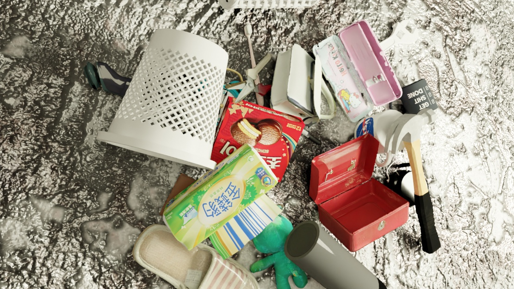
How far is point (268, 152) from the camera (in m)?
0.808
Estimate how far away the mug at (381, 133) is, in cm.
95.0
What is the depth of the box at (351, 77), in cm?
97.1
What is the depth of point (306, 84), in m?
0.862
